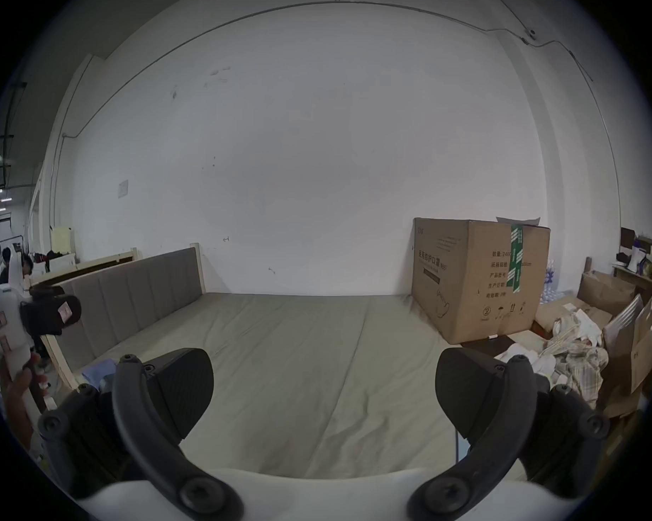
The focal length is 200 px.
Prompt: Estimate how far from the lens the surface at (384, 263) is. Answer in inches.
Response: about 48.7 inches

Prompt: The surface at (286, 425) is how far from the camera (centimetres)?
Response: about 38.9 centimetres

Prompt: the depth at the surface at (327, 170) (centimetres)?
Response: about 114.7 centimetres

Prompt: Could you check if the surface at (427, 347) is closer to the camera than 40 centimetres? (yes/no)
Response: no

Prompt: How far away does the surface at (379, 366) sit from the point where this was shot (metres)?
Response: about 0.604 metres

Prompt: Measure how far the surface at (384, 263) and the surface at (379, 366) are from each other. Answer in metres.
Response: about 0.741 metres

